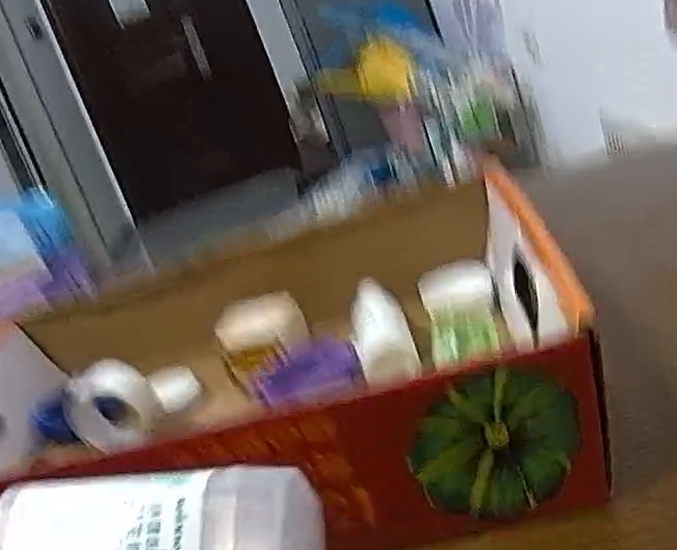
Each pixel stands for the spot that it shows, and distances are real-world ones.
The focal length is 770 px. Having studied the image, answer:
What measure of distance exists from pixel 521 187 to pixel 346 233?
0.230 meters

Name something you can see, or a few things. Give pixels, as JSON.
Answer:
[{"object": "box", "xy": [327, 463]}]

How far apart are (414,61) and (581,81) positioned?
0.993 m

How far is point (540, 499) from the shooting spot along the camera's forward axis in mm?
248

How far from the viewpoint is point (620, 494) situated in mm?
256

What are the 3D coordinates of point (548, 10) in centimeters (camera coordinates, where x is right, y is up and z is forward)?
(46.8, 58.5, 159.1)

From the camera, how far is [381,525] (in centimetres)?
25.6

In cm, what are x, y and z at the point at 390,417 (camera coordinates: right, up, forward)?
(1.7, -4.4, 23.9)

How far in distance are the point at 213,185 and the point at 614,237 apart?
443.6 cm

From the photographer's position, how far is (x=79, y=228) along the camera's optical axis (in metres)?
4.061

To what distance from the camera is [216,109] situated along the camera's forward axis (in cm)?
463.6

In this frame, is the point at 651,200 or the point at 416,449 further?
the point at 651,200

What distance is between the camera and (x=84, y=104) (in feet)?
14.949

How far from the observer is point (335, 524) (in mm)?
256

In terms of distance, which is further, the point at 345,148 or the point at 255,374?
the point at 345,148

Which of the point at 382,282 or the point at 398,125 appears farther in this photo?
the point at 398,125

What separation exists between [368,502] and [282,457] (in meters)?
0.034

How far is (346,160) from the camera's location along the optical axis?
10.676 feet
